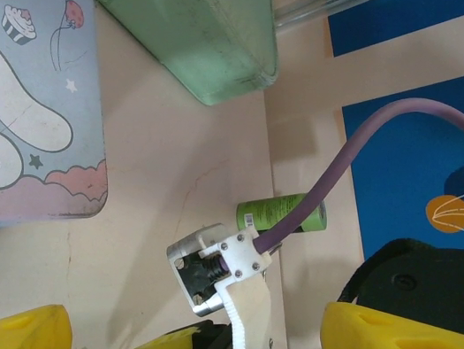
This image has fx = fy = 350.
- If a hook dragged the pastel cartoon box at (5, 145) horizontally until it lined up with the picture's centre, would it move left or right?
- right
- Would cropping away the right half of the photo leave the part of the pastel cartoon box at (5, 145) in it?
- yes
